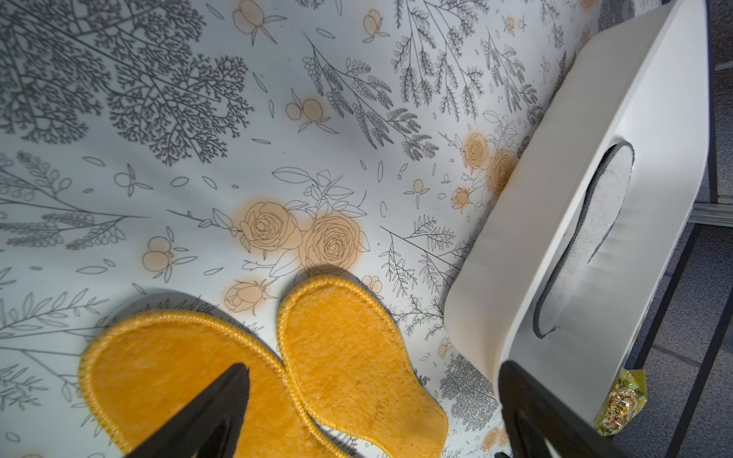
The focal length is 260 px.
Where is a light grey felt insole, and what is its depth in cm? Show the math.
Position in the image: (604, 194)
Opposite edges: (542, 338), (629, 144)
Apparent span = sqrt((629 - 542)**2 + (338 - 144)**2) = 213 px
Real span ~ 25.6 cm
Depth = focal length * real span / apparent span = 260 * 25.6 / 213 = 31.2 cm
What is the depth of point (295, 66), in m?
0.14
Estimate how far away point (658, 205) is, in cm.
32.5
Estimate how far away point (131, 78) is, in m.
0.11
